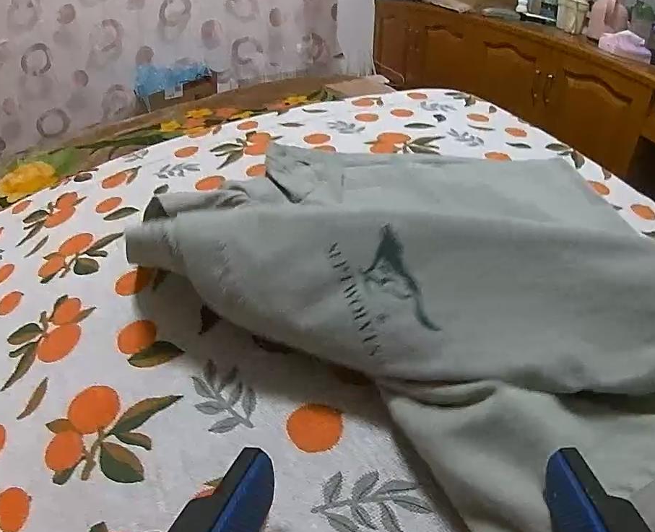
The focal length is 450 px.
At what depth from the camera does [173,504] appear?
5.34 inches

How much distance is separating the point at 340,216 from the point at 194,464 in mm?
108

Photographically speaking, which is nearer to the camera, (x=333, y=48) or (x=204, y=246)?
(x=204, y=246)

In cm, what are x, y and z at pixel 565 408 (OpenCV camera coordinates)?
(8.0, 4.7, 13.0)

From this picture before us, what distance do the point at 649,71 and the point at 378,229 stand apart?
1.380m

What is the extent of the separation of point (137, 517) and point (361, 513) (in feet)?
0.268

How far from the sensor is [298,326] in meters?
0.160

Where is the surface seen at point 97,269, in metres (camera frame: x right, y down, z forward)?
(-0.139, -0.003, 0.243)

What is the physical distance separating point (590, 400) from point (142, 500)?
168mm

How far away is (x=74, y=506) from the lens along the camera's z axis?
0.134 m

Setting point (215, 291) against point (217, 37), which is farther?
point (217, 37)

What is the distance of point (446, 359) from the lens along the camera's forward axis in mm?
146

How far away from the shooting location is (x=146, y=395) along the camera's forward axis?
0.173 meters

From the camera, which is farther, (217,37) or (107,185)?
(217,37)

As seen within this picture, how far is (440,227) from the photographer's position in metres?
0.166

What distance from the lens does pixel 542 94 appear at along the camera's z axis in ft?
4.351

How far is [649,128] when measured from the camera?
99.5 cm

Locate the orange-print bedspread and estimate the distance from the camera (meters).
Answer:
[81,408], 0.170 meters
